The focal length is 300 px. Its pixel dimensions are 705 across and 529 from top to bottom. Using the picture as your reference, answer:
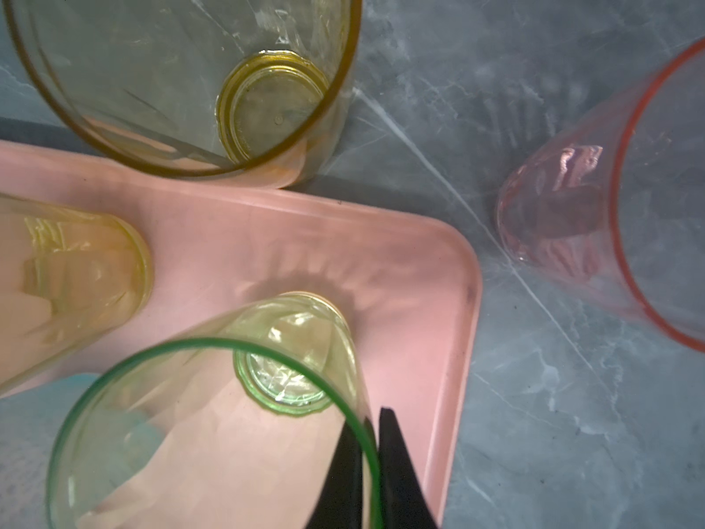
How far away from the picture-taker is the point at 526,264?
0.163 m

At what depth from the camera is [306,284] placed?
0.542 feet

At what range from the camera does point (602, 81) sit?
155 millimetres

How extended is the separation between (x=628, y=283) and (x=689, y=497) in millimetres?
217

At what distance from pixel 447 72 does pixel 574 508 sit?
0.837 ft

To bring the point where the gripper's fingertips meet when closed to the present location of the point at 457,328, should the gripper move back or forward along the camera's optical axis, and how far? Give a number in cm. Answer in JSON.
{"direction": "forward", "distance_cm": 6.8}

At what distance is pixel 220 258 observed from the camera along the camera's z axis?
165mm

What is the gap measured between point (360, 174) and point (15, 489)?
25.0cm

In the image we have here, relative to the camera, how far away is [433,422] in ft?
0.564

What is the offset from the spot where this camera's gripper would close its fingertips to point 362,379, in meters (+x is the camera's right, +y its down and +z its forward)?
(0.002, 0.013, 0.073)

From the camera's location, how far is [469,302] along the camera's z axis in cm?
16.1

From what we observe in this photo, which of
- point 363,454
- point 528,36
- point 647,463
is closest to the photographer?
point 363,454

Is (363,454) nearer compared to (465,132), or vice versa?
(363,454)

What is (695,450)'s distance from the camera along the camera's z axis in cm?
17.6

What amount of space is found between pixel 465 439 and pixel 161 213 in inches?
8.24

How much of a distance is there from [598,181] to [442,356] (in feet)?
0.373

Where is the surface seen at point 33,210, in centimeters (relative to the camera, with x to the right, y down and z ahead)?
(-11.8, -1.9, 11.7)

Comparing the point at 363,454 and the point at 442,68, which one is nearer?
the point at 363,454

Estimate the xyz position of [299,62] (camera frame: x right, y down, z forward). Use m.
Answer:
(-0.027, -0.100, 0.155)

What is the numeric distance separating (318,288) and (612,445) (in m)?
0.199

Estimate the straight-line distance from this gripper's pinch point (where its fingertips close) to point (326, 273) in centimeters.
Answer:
8.3

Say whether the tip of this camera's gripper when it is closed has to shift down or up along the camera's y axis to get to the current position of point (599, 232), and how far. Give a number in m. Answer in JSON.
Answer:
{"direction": "up", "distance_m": 0.056}

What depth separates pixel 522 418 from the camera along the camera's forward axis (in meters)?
0.175

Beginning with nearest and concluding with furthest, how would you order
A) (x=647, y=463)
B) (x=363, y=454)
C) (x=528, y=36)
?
(x=363, y=454) → (x=528, y=36) → (x=647, y=463)

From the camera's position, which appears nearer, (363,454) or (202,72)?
(363,454)

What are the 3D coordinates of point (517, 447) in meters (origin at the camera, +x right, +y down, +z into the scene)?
(0.100, 0.103, 0.176)

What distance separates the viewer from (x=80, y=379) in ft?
0.566
